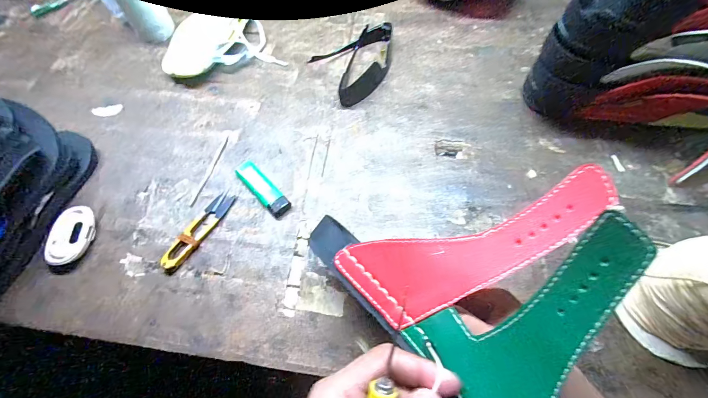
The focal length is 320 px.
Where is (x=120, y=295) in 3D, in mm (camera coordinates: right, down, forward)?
(-234, 97, 323)

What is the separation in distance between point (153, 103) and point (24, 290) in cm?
25.6

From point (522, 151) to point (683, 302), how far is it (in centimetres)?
19.9

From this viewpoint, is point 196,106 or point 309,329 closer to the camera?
point 309,329

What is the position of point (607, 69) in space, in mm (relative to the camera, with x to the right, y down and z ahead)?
(257, -131, 326)

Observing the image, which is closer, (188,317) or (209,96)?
(188,317)

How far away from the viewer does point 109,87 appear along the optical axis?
1.469ft

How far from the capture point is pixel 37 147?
0.328 metres

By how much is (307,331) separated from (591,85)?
38.6cm

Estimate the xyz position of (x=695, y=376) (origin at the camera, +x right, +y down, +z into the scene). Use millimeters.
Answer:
(284, 147, 268)

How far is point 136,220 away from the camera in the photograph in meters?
0.361

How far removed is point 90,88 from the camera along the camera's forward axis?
0.446 meters

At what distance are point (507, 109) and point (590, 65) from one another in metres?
0.093

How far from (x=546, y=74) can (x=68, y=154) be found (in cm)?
53.9

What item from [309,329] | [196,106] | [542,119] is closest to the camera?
[309,329]

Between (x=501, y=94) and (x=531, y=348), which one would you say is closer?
(x=531, y=348)

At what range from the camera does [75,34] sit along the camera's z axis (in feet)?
1.622

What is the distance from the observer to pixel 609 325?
290 mm

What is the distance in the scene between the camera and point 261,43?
47.5cm

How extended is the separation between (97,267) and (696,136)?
2.213ft

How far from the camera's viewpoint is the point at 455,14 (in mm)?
491

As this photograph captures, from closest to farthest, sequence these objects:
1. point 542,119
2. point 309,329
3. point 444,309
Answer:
point 444,309 → point 309,329 → point 542,119

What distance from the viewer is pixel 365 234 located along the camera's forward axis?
1.127ft
